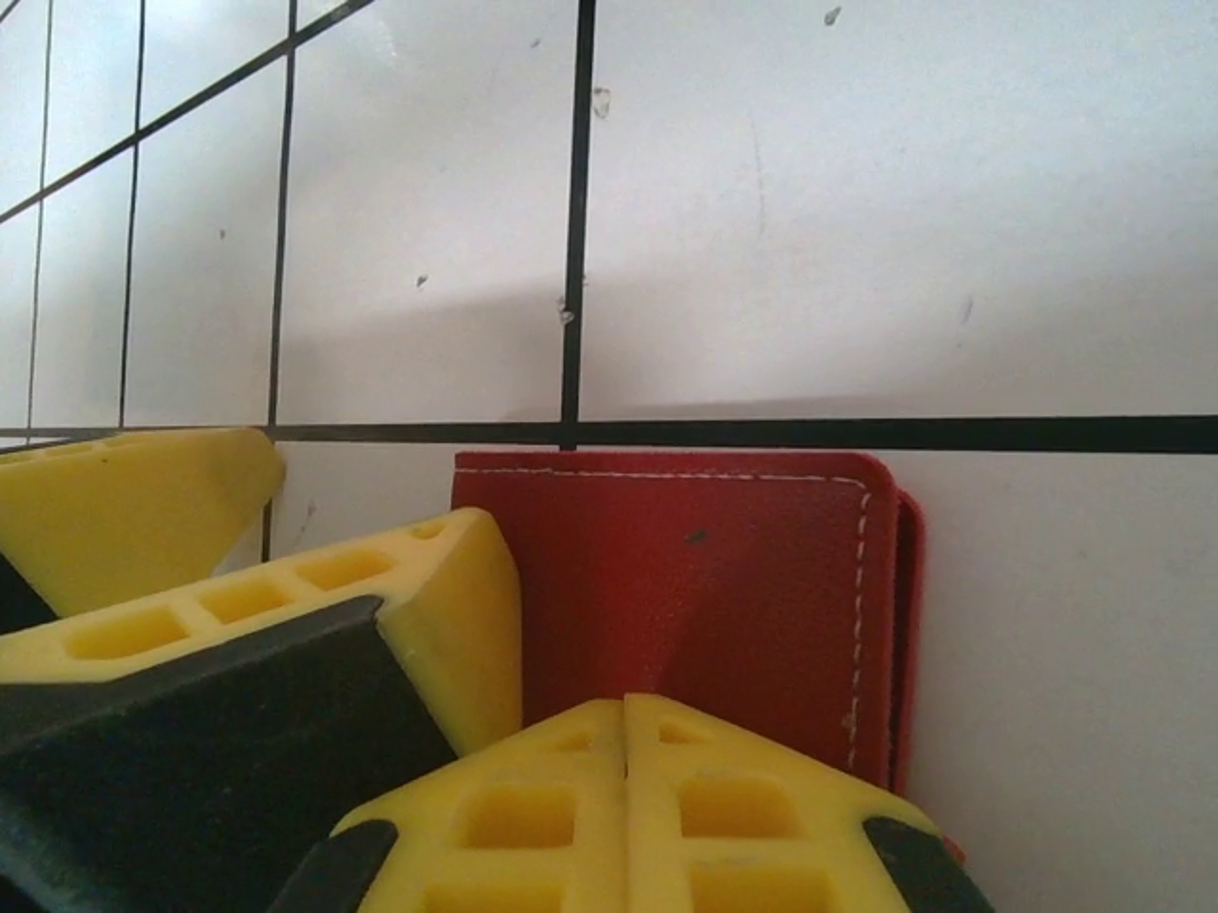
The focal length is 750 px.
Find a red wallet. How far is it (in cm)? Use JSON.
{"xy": [743, 588], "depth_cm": 9.5}
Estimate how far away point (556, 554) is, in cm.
11.2
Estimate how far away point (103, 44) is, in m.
0.274
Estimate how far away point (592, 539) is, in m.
0.109
